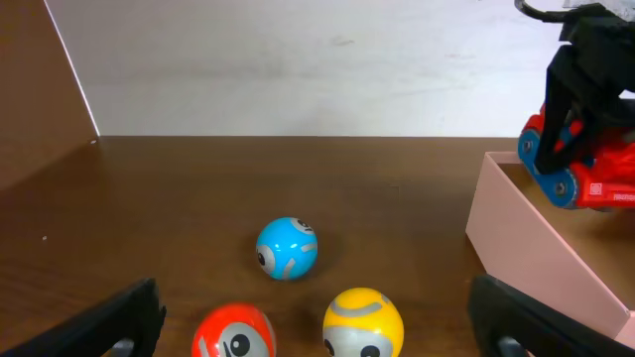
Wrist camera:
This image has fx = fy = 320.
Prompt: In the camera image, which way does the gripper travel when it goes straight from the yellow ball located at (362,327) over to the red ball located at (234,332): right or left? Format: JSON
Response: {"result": "left"}

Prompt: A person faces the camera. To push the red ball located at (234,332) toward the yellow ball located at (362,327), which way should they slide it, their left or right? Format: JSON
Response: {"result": "left"}

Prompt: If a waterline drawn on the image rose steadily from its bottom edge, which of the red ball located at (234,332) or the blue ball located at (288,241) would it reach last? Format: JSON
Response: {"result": "the blue ball"}

